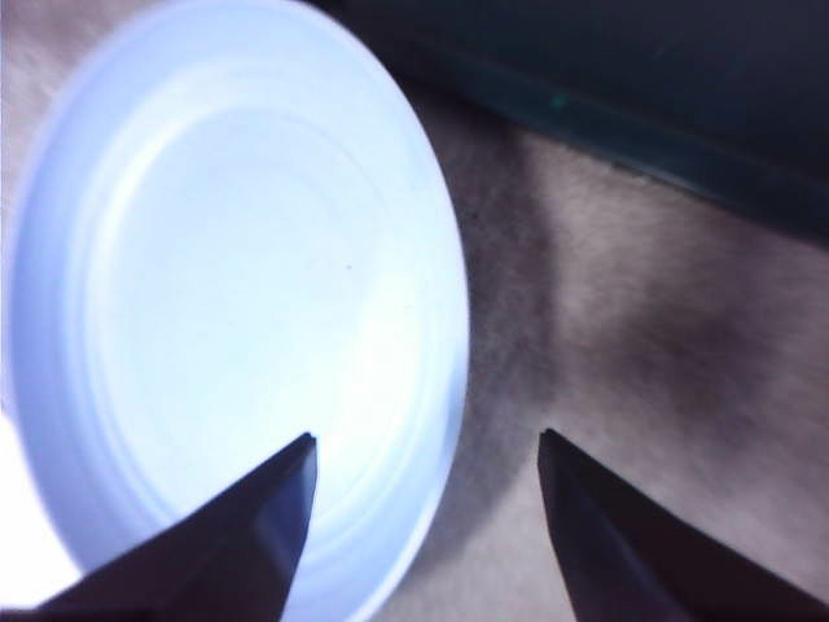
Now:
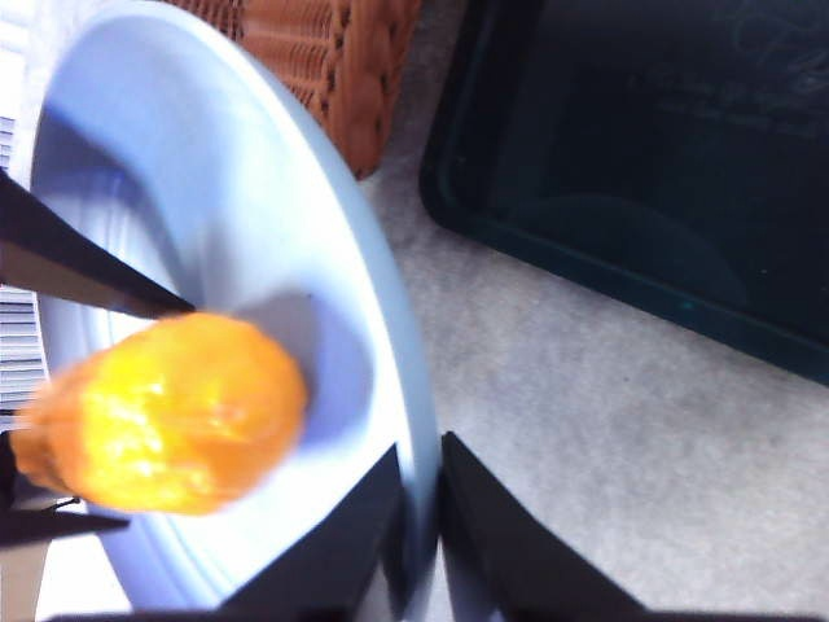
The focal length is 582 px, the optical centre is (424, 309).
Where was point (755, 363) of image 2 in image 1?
[637, 182]
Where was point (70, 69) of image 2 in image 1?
out of view
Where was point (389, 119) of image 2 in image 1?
out of view
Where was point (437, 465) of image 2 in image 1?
on the gripper
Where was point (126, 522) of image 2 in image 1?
out of view
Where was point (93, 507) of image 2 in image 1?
out of view
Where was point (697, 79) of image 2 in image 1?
out of view
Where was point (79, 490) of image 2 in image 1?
out of view
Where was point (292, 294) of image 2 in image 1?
out of view
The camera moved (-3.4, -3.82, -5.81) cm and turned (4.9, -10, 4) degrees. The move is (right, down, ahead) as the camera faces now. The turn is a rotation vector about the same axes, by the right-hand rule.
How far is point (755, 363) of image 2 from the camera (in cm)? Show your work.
Match in image 1: (637, 182)
Lens distortion: small
With the camera's turn undone = (637, 182) rotated by (-4.9, 10, -4) degrees = (748, 206)
Disparity in y = 206 - 363 = -157 px
Pixels from centre = 206 - 309 = -103 px
Depth = (focal length × move down - pixels from centre × move ahead) / disparity = (582 × (-3.82) - (-103) × (-5.81)) / (-157) = (-2223.24 - 598.43) / (-157) = -2821.67 / (-157) = 18.0 cm
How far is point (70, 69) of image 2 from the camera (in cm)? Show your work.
Match in image 1: out of view, so can't triangulate
Estimated depth ≈ 15.5 cm
